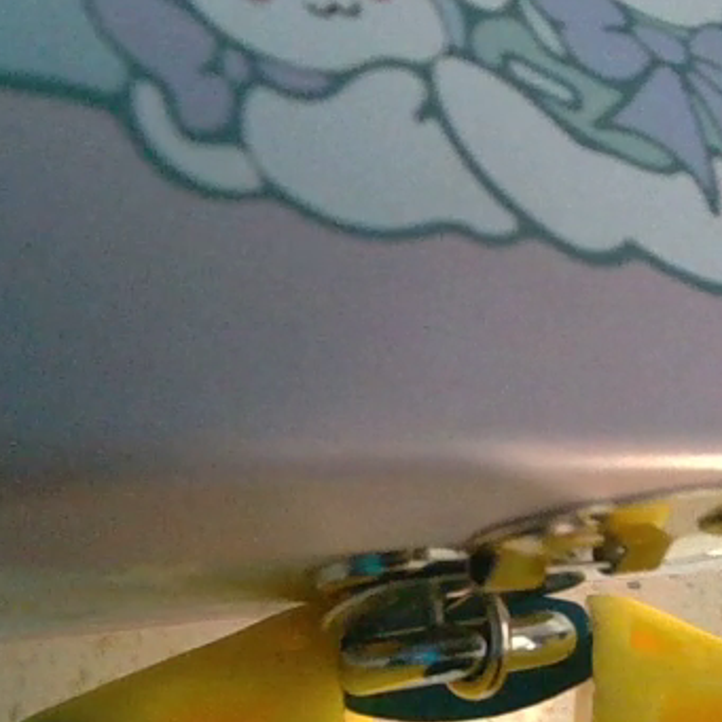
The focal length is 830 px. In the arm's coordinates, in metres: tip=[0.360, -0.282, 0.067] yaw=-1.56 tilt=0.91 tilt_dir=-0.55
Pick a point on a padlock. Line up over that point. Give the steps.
Padlock: at (454, 638)
Spot straight below the gripper: (468, 644)
Offset right in the picture ≈ -0.013 m
Offset up in the picture ≈ 0.002 m
Picture right, in the arm's axes = (cos(yaw), sin(yaw)) = (cos(-1.56), sin(-1.56)) = (0.011, -1.000)
Picture up, in the arm's axes = (-sin(yaw), cos(yaw)) = (1.000, 0.011)
Move = offset right × picture right + offset up × picture up = -0.013 × (0.011, -1.000) + 0.002 × (1.000, 0.011) = (0.002, 0.013) m
Target = tip + move = (0.360, -0.282) + (0.002, 0.013) = (0.362, -0.269) m
Distance to move = √(0.002² + 0.013²) = 0.013 m
Lined up to begin with (within 0.02 m)? 0.013 < 0.02, so yes
